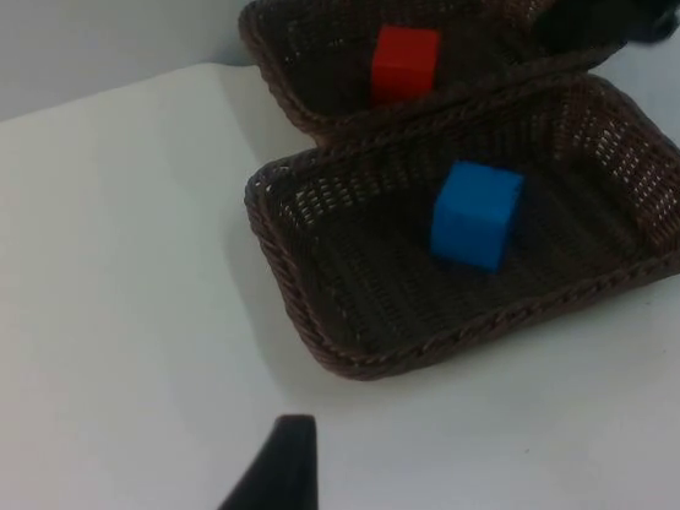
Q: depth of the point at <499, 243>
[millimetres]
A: 505
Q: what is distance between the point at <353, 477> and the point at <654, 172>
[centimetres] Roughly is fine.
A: 30
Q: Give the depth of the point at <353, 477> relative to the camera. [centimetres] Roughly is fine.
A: 45
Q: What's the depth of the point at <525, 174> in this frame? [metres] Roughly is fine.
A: 0.59
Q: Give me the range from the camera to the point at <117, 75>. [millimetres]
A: 693
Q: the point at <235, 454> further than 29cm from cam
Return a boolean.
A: True
